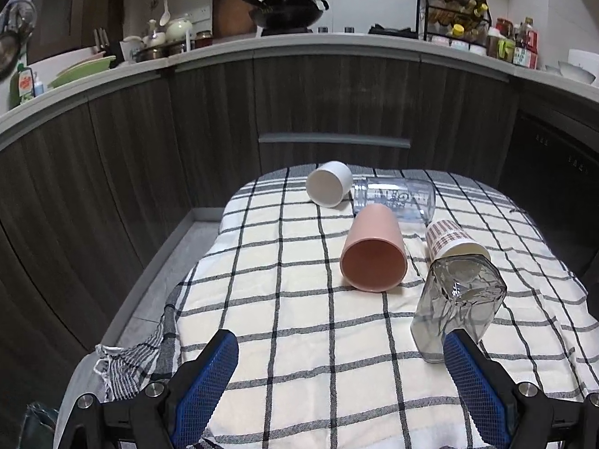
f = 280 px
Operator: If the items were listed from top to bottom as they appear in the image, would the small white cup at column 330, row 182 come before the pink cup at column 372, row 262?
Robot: Yes.
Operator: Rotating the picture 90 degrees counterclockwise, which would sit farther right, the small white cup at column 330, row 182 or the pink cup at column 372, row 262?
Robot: The pink cup.
